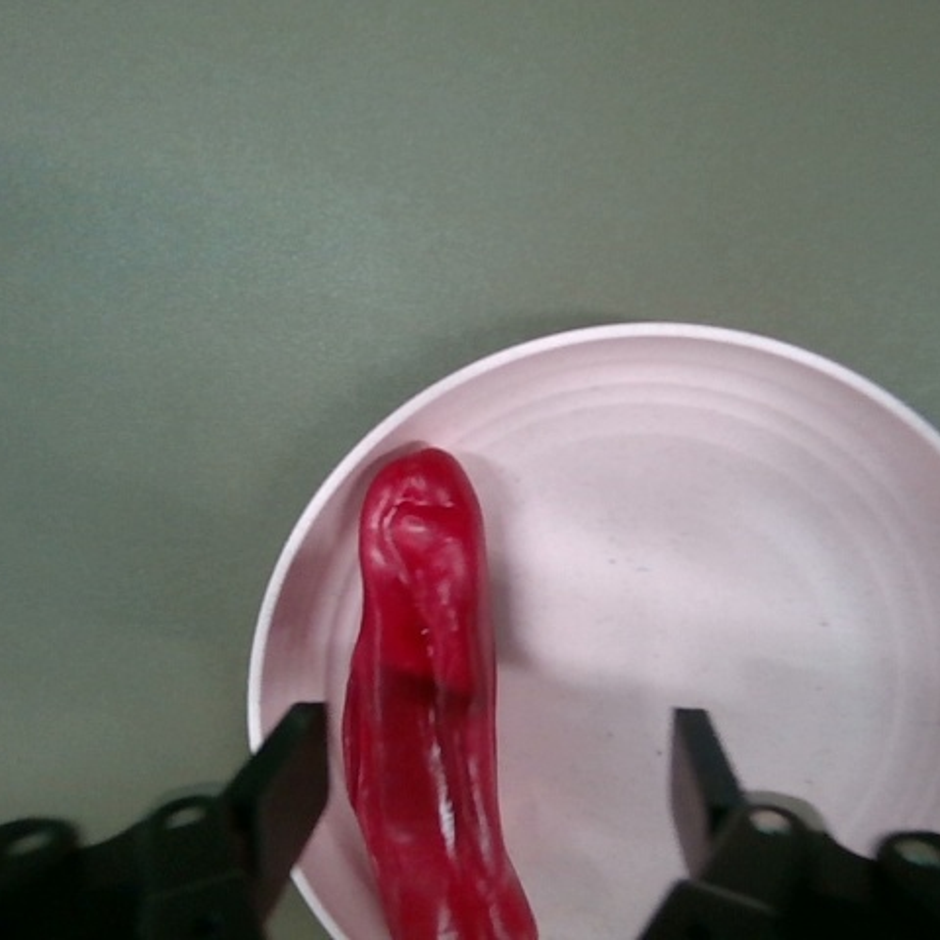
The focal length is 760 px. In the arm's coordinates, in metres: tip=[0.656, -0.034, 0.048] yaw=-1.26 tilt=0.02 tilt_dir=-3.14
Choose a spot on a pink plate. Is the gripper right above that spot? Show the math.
Pink plate: at (733, 533)
Spot straight below the gripper: (504, 727)
Error right in the image ~ 0.060 m
Error up in the image ~ 0.043 m
Image right, in the arm's axes = (cos(yaw), sin(yaw)) = (cos(-1.26), sin(-1.26)) = (0.306, -0.952)
Image up, in the arm's axes = (-sin(yaw), cos(yaw)) = (0.952, 0.306)
Move = error right * image right + error up * image up = 0.060 * (0.306, -0.952) + 0.043 * (0.952, 0.306) = (0.059, -0.044) m
New position = tip + move = (0.656, -0.034) + (0.059, -0.044) = (0.715, -0.078) m
Distance to move = sqrt(0.059**2 + (-0.044)**2) = 0.074 m
Lined up (within 0.02 m)? 0.074 >= 0.02, so no
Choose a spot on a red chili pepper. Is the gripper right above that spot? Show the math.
Red chili pepper: at (420, 696)
Spot straight below the gripper: (504, 727)
Error right in the image ~ -0.018 m
Error up in the image ~ 0.011 m
Image right, in the arm's axes = (cos(yaw), sin(yaw)) = (cos(-1.26), sin(-1.26)) = (0.306, -0.952)
Image up, in the arm's axes = (-sin(yaw), cos(yaw)) = (0.952, 0.306)
Move = error right * image right + error up * image up = -0.018 * (0.306, -0.952) + 0.011 * (0.952, 0.306) = (0.005, 0.021) m
New position = tip + move = (0.656, -0.034) + (0.005, 0.021) = (0.661, -0.013) m
Distance to move = sqrt(0.005**2 + 0.021**2) = 0.022 m
Lined up (within 0.02 m)? 0.022 >= 0.02, so no
